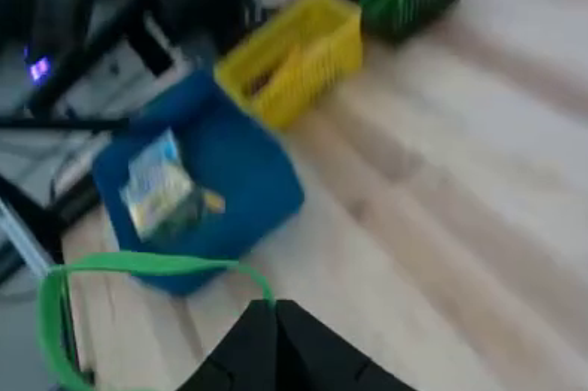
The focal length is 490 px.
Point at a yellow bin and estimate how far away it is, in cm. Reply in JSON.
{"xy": [314, 26], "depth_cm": 59.3}
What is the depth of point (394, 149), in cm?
45.0
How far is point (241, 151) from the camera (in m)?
0.572
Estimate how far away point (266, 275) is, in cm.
45.2
